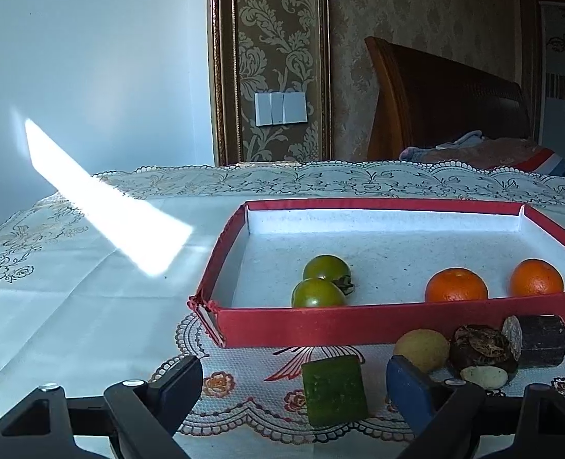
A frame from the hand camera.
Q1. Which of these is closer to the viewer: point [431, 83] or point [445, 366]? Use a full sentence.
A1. Of point [431, 83] and point [445, 366], the shallower in depth is point [445, 366].

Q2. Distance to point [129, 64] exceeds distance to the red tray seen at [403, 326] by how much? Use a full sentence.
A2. The offset in depth of point [129, 64] relative to the red tray seen at [403, 326] is 57.9 cm.

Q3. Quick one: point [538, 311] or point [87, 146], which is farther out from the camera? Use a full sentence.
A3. Between point [87, 146] and point [538, 311], the more distant from the lens is point [87, 146].

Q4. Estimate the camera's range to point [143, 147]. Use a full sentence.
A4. The distance from the camera to point [143, 147] comes out to 86.8 cm.

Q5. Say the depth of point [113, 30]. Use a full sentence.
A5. From where the picture was taken, point [113, 30] is about 74.5 cm away.

